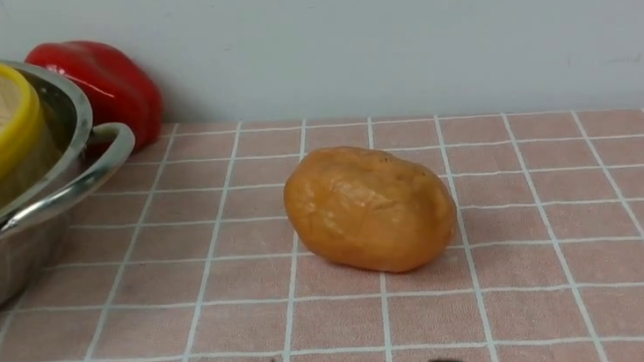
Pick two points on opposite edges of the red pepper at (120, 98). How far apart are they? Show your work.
True size ≈ 8.7 cm
Edges: (59, 43), (159, 133)
Apparent size = √((159 - 59)² + (133 - 43)²) = 135 px
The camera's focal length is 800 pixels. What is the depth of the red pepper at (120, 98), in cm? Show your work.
Depth = focal length · true size / apparent size = 800 · 8.7 / 135 = 51.6 cm
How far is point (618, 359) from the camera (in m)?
0.35
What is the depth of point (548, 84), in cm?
56.1
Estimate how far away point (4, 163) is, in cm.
38.6
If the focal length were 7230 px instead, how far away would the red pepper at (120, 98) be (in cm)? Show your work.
Depth = focal length · true size / apparent size = 7230 · 8.7 / 135 = 465.9 cm
